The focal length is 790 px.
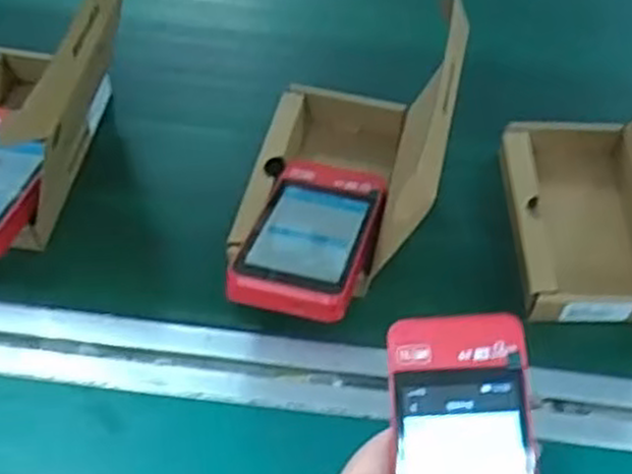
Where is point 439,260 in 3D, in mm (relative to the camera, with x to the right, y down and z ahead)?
(77, 15, 486)

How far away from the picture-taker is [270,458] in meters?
0.404

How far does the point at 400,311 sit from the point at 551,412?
10.3 centimetres

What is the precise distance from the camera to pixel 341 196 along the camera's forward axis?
0.469 metres

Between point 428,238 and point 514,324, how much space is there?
15.5 centimetres

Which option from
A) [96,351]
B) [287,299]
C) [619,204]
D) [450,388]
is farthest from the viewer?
[619,204]

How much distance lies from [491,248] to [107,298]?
229mm

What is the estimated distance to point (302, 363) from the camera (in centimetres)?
44.1

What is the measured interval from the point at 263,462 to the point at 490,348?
0.437 ft

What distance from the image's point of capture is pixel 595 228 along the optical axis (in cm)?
50.4

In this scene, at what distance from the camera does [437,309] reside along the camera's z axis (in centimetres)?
45.9

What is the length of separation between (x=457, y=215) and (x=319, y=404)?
0.166 m

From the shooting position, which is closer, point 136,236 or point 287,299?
point 287,299

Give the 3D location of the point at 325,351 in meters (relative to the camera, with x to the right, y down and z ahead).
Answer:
(0.006, 0.065, 0.447)

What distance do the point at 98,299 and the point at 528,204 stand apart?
25.7 cm

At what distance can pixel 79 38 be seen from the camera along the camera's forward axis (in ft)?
1.402

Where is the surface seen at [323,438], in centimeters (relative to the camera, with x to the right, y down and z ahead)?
(0.4, 10.4, 40.7)

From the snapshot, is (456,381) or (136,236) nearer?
(456,381)

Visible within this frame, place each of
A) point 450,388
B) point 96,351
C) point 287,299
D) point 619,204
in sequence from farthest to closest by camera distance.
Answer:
point 619,204, point 96,351, point 287,299, point 450,388

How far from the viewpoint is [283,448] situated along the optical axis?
0.406 m

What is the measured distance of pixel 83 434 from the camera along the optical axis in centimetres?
41.3

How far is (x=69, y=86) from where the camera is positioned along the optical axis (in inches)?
16.63
